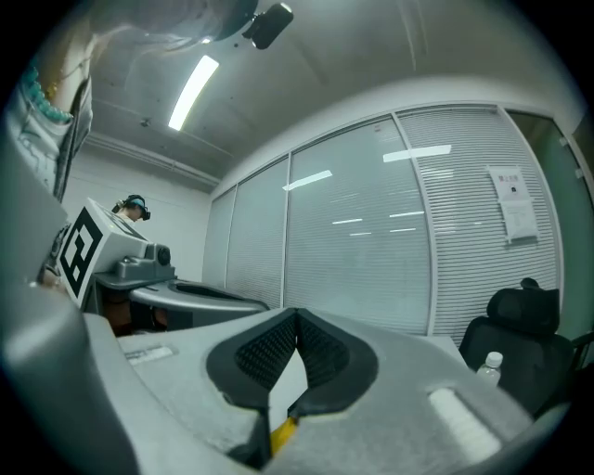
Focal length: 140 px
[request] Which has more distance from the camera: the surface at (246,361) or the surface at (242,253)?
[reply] The surface at (242,253).
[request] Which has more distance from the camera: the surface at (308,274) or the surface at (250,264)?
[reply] The surface at (250,264).
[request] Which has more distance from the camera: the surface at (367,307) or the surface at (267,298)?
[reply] The surface at (267,298).
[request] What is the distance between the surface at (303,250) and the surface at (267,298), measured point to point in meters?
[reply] 0.619 meters.
